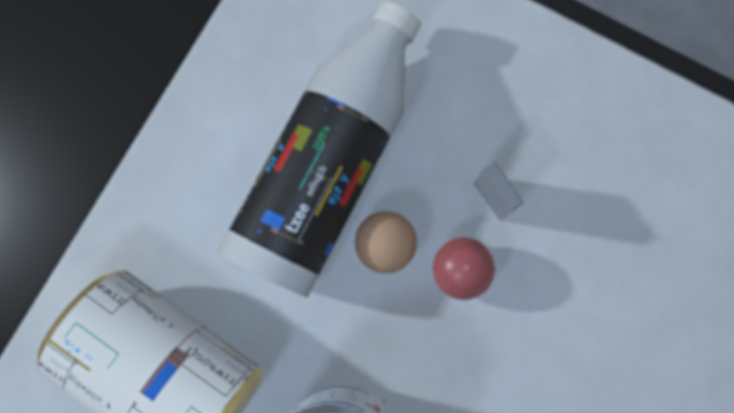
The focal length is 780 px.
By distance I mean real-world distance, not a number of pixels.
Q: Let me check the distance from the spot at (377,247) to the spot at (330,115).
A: About 8.5 cm.
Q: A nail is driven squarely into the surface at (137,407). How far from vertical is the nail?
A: About 19 degrees.
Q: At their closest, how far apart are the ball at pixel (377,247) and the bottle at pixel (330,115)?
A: About 0.8 cm.
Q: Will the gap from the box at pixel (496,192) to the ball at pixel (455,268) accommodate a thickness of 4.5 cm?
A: Nope.
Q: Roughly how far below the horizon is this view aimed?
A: About 83 degrees.
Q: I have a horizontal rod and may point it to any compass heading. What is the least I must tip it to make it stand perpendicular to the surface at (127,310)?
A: About 48 degrees.
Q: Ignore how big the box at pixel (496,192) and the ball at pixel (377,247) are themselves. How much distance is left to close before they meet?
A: About 5.1 cm.
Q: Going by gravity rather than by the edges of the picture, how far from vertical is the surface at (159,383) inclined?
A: About 81 degrees.
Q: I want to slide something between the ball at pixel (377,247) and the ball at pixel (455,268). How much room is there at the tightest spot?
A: About 1.3 cm.
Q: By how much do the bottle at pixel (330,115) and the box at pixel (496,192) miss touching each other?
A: About 6.1 cm.
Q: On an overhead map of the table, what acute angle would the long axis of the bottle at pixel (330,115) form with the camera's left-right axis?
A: About 63 degrees.
